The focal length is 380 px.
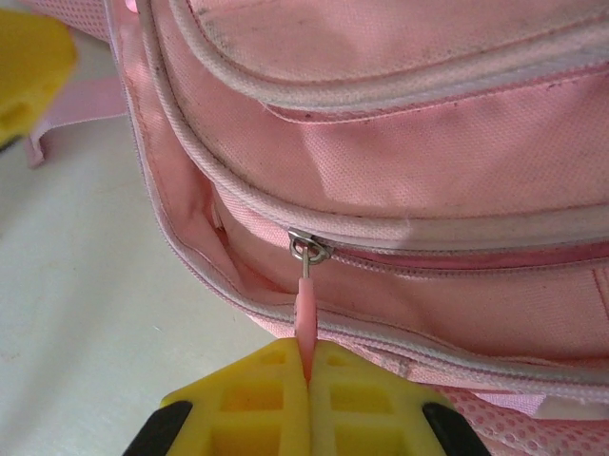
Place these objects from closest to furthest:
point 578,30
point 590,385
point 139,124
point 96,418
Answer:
1. point 578,30
2. point 590,385
3. point 139,124
4. point 96,418

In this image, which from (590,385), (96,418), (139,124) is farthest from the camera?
(96,418)

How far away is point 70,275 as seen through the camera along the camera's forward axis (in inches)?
8.62

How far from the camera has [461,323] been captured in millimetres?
111

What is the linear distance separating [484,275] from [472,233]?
0.067 feet

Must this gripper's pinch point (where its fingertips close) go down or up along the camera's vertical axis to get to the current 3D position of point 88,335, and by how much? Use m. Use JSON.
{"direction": "down", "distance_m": 0.028}

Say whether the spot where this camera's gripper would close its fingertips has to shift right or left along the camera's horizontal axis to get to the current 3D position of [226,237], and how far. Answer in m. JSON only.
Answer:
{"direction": "left", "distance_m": 0.029}

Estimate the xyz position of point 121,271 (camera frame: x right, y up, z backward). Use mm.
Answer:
(-103, -24, -211)

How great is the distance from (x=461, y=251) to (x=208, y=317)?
14.0 centimetres

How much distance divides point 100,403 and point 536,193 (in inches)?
9.12

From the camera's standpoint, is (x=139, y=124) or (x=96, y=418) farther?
(x=96, y=418)

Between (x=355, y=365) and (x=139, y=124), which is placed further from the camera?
(x=139, y=124)

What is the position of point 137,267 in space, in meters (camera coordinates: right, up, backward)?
(-0.092, -0.022, -0.208)

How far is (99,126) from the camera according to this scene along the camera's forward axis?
0.731ft

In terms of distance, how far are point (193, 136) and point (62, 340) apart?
6.93 inches

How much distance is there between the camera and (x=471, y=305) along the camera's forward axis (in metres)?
0.109

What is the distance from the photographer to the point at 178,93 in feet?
0.377

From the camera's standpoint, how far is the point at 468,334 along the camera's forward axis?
11.1 centimetres

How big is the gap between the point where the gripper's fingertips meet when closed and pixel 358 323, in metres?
0.026

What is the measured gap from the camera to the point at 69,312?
21.7cm

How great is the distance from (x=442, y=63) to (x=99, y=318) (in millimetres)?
214

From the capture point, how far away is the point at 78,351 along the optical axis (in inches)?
8.39

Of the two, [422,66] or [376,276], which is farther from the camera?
[376,276]

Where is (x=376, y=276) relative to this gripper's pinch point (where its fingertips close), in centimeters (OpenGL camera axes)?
(2.1, 1.9, -2.2)

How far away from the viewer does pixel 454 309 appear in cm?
11.1

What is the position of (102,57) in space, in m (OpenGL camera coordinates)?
(-0.120, 0.102, -0.221)

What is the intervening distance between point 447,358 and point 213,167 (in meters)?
0.088
